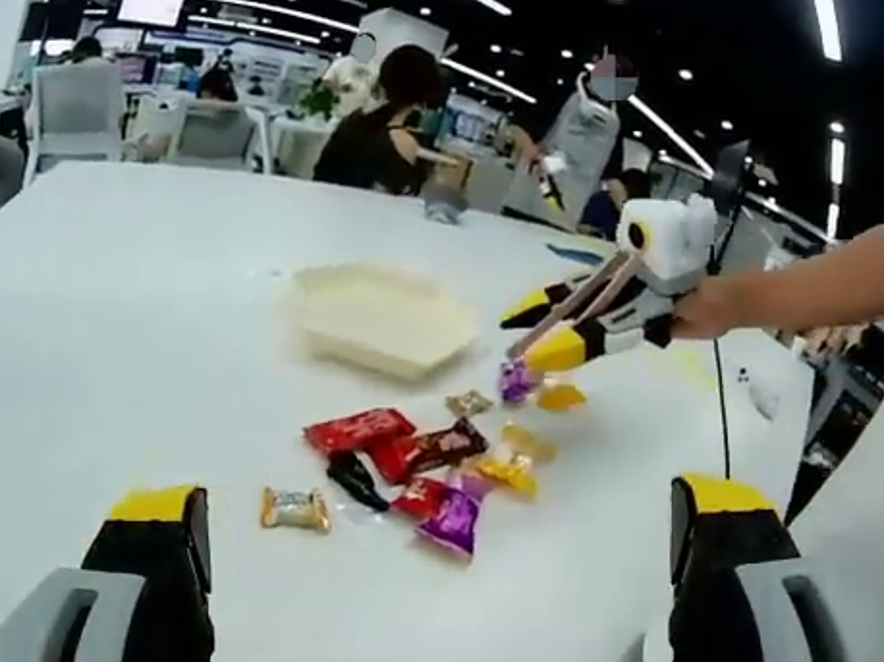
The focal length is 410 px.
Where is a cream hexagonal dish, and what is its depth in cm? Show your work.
Location: (385, 319)
Opposite edges: (299, 295), (469, 343)
Size in pixels = √((469 - 299)² + (343 - 295)²) = 177 px
True size ≈ 20.1 cm
Depth = focal length · true size / size in pixels = 410 · 20.1 / 177 = 46.6 cm
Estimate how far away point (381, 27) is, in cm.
483.7
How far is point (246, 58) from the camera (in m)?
4.863
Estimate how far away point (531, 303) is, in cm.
34.4
